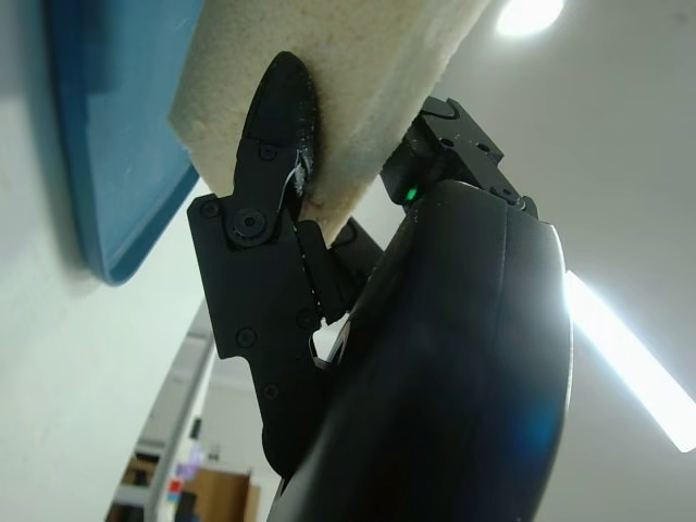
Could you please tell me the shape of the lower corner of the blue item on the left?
The lower corner of the blue item is rounded.
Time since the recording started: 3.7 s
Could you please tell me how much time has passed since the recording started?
3.7 s
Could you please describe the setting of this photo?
An indoor room with bright lights
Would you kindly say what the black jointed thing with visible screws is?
It is a mechanical gripper.
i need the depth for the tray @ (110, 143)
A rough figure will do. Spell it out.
Fifteen centimetres
